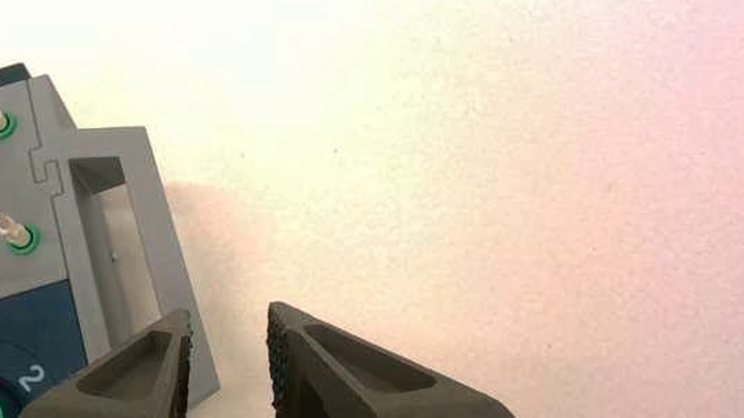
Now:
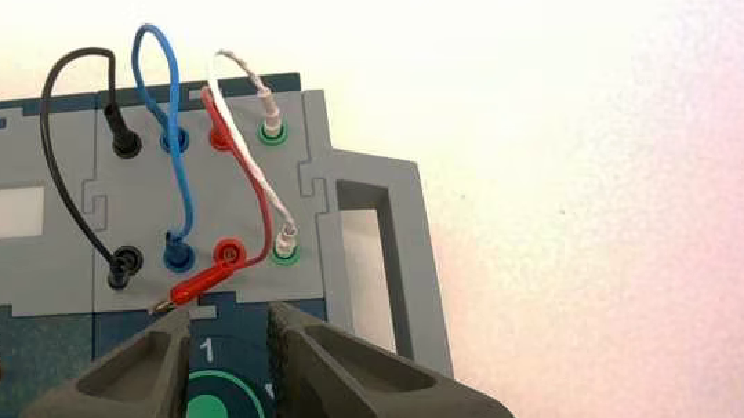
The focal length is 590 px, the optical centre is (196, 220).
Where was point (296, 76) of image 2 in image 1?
[21, 66]
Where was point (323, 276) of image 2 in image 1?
[65, 257]
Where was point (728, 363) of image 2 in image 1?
[500, 260]
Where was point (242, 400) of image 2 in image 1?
out of view
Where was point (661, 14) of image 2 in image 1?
out of view
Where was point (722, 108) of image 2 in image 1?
[460, 27]
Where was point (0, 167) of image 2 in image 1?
out of view
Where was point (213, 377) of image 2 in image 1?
out of view
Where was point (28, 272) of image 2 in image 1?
out of view
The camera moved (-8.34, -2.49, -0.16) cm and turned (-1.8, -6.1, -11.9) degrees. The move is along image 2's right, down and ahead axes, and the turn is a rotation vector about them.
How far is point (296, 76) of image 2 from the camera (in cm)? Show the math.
In image 1: (21, 66)
Lens distortion: small
Corrected for the turn = (21, 66) rotated by (1.8, 6.1, 11.9) degrees = (122, 24)
Shift in x = 122 - 296 = -174 px
Pixels from centre = 122 - 196 = -74 px
Depth = (focal length × move right - pixels from centre × move ahead) / shift = (590 × (-8.34) - (-74) × (-0.16)) / (-174) = (-4920.6 - 11.84) / (-174) = -4932.44 / (-174) = 28.3 cm
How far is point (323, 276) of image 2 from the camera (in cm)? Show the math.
In image 1: (65, 257)
Lens distortion: small
Corrected for the turn = (65, 257) rotated by (1.8, 6.1, 11.9) degrees = (126, 217)
Shift in x = 126 - 323 = -197 px
Pixels from centre = 126 - 196 = -70 px
Depth = (focal length × move right - pixels from centre × move ahead) / shift = (590 × (-8.34) - (-70) × (-0.16)) / (-197) = (-4920.6 - 11.2) / (-197) = -4931.8 / (-197) = 25.0 cm
